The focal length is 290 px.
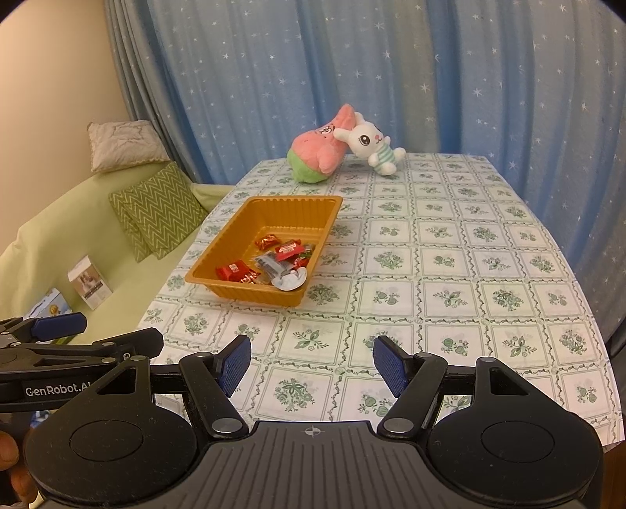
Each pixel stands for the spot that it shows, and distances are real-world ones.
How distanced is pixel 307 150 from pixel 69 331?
67.1 centimetres

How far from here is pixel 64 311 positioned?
91.7cm

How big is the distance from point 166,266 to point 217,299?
0.851 meters

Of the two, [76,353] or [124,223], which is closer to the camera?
[76,353]

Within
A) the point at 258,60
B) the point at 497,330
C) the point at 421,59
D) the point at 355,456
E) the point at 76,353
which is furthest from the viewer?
the point at 258,60

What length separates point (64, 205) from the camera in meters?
0.966

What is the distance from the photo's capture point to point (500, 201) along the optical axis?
0.585m

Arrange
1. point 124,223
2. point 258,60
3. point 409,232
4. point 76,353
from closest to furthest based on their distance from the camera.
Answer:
1. point 76,353
2. point 409,232
3. point 258,60
4. point 124,223

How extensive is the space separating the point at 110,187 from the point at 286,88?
0.954 metres

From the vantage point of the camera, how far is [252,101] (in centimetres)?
108.7

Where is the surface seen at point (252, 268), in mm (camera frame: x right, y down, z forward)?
(-113, -6, 551)

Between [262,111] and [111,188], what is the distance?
0.821 metres

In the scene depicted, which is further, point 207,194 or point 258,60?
point 207,194

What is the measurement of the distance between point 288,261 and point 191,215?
1.064 m

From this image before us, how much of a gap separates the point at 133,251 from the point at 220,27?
113.5 centimetres

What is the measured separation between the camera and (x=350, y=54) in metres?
0.797

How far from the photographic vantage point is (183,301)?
50.8 centimetres

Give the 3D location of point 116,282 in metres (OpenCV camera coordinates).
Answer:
(-0.931, 0.052, 1.167)

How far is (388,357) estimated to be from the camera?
0.110 meters

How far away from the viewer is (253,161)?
1.327m

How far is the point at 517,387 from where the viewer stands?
64 mm

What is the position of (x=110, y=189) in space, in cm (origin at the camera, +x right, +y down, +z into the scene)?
(-98.6, -39.9, 114.9)

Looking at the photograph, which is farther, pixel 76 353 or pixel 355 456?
pixel 76 353
